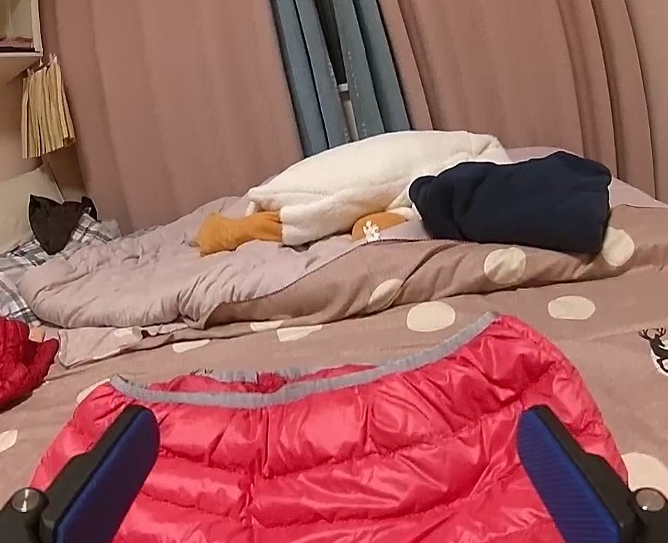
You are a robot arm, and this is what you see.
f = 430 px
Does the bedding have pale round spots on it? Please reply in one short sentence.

Yes, the brownish bedding has pale round spots.

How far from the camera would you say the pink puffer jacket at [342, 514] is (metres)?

The z-distance from the camera to the pink puffer jacket at [342, 514] is 0.19m.

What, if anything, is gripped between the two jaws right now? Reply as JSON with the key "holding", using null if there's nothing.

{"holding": null}

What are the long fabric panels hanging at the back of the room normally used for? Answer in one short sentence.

They are curtains, used to block light and give privacy.

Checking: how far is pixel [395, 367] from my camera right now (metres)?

The range from the camera to pixel [395, 367] is 0.25m.

